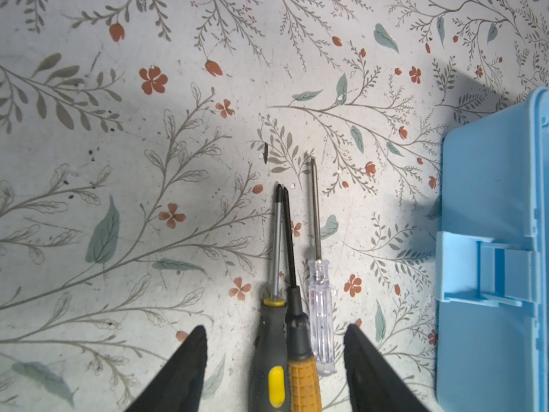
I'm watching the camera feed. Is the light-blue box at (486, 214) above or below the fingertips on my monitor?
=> above
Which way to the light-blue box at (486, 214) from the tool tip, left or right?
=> right
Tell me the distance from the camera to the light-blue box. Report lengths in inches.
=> 7.4
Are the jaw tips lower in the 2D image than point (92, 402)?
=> no
